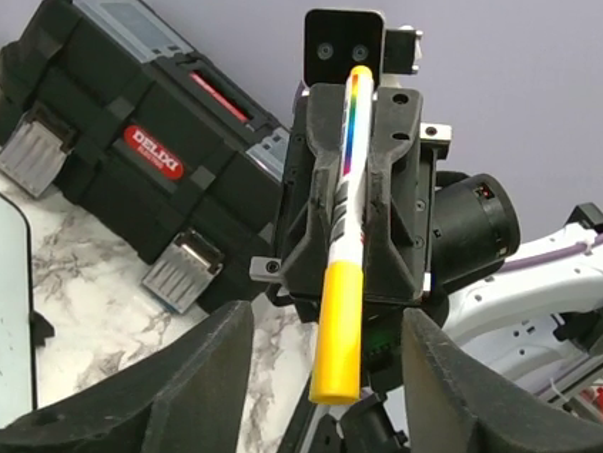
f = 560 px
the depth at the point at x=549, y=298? 42.2 cm from the camera.
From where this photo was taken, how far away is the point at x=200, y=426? Somewhere near 7.5 cm.
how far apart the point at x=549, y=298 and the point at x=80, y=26 It's about 56.6 cm.
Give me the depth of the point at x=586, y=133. Somewhere near 72.8 cm.
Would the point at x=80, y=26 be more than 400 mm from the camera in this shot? yes
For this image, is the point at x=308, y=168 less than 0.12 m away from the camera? no
